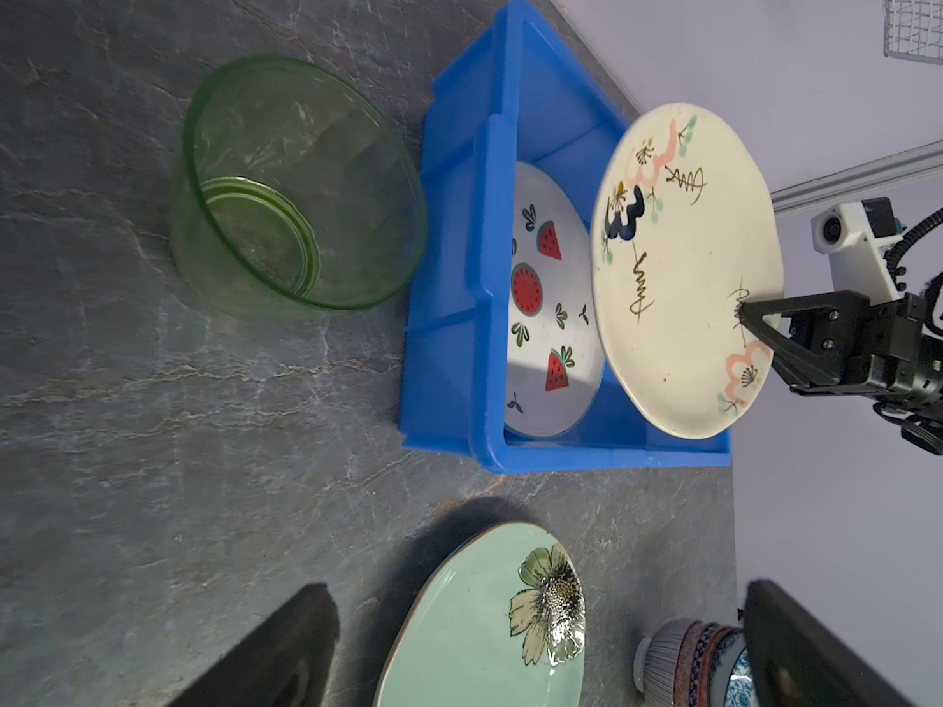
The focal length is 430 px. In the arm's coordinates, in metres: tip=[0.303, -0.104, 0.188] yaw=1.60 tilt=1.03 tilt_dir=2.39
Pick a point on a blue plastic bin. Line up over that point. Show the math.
Blue plastic bin: pixel (491, 102)
Spot straight below the gripper: (245, 527)
Error right in the image ≈ 0.061 m
Error up in the image ≈ 0.201 m
Image right, in the arm's axes = (cos(yaw), sin(yaw)) = (cos(1.60), sin(1.60)) = (-0.029, 1.000)
Image up, in the arm's axes = (-sin(yaw), cos(yaw)) = (-1.000, -0.029)
Move = error right × image right + error up × image up = 0.061 × (-0.029, 1.000) + 0.201 × (-1.000, -0.029) = (-0.203, 0.055) m
Goal = tip + move = (0.303, -0.104) + (-0.203, 0.055) = (0.100, -0.049) m
Length of the move = √((-0.203)² + 0.055²) = 0.210 m
Lined up to begin with (within 0.02 m)? 0.210 ≥ 0.02, so no
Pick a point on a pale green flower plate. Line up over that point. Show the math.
Pale green flower plate: pixel (482, 675)
Spot straight below the gripper: (245, 527)
Error right in the image ≈ 0.154 m
Error up in the image ≈ -0.110 m
Image right, in the arm's axes = (cos(yaw), sin(yaw)) = (cos(1.60), sin(1.60)) = (-0.029, 1.000)
Image up, in the arm's axes = (-sin(yaw), cos(yaw)) = (-1.000, -0.029)
Move = error right × image right + error up × image up = 0.154 × (-0.029, 1.000) + (-0.110) × (-1.000, -0.029) = (0.106, 0.157) m
Goal = tip + move = (0.303, -0.104) + (0.106, 0.157) = (0.409, 0.053) m
Length of the move = √(0.106² + 0.157²) = 0.189 m
Lined up to begin with (within 0.02 m)? 0.189 ≥ 0.02, so no
